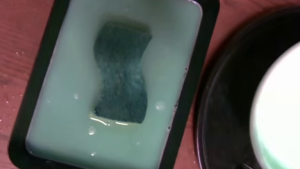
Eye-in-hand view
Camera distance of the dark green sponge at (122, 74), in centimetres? 28.3
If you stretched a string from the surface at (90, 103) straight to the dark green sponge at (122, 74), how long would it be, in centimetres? 5.5
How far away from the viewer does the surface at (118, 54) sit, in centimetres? 28.5
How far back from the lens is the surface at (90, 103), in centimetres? 28.5
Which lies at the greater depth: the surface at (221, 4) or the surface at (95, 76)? surface at (221, 4)
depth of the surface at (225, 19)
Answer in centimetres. 33.1
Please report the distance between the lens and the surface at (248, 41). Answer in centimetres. 33.0
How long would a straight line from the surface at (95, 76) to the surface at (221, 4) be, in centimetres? 20.6
